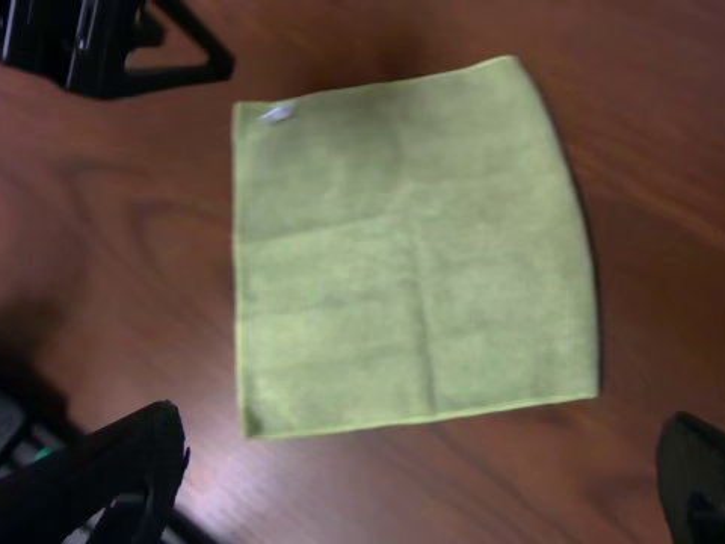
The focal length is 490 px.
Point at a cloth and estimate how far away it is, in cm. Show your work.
Pixel: (416, 299)
Edges: (236, 272), (582, 222)
Span in pixels = √((582 - 236)² + (272 - 222)²) = 350 px
Actual span ≈ 29.0 cm
Depth = focal length · actual span / span in pixels = 490 · 29.0 / 350 = 40.6 cm
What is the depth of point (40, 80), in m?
0.494
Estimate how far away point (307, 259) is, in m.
0.409
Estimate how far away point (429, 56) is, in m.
0.468
